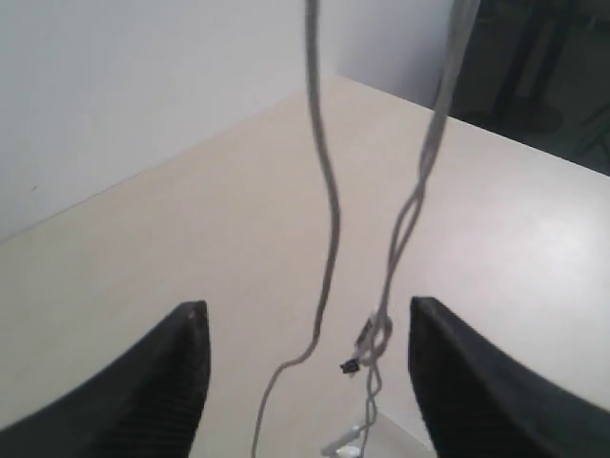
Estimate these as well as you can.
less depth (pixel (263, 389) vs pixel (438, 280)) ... pixel (263, 389)
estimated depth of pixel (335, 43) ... 0.809 meters
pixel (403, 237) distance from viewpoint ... 0.514 meters
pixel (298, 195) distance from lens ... 0.574 meters
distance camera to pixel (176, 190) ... 0.568 meters
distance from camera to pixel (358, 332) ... 0.423 meters
